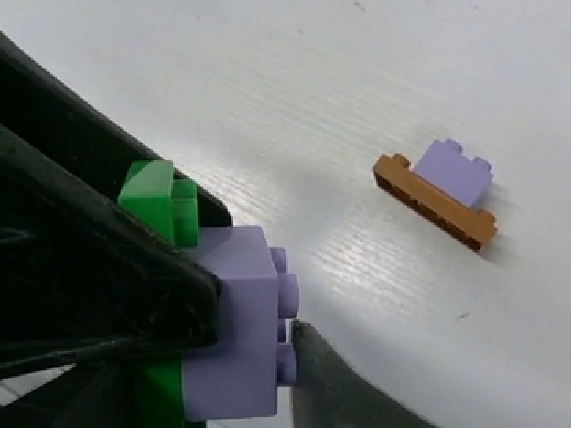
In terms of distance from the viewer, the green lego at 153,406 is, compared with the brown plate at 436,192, closer.
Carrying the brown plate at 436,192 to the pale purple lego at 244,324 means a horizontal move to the left in the frame.
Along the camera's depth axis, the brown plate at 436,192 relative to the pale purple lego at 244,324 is farther.
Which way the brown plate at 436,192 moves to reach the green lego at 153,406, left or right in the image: left.
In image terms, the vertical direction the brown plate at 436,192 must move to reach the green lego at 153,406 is down.
